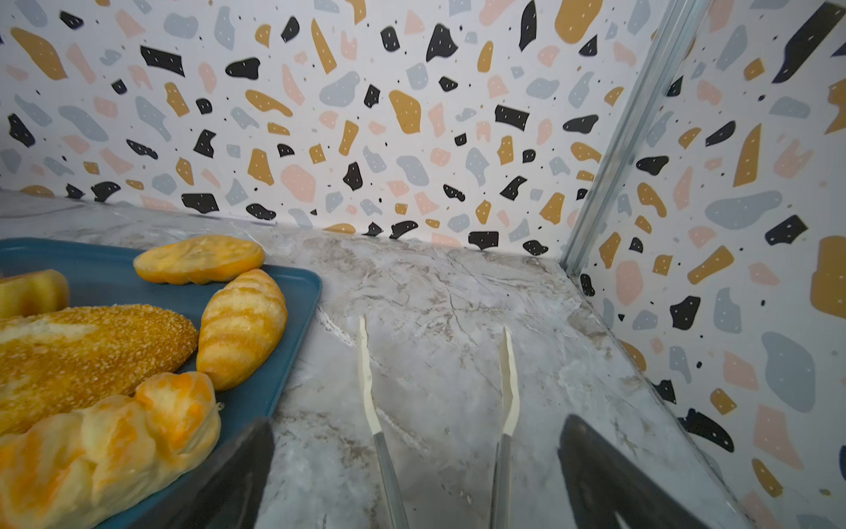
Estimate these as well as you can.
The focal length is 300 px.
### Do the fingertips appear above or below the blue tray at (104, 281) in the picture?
The fingertips appear below the blue tray at (104, 281) in the picture.

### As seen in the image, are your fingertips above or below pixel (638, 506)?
The fingertips appear above pixel (638, 506) in the image.

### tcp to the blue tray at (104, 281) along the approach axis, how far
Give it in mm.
223 mm from the fingertips.

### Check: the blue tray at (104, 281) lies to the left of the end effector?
yes

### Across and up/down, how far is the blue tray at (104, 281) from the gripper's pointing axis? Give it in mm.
The gripper should go 338 mm left and 77 mm down.

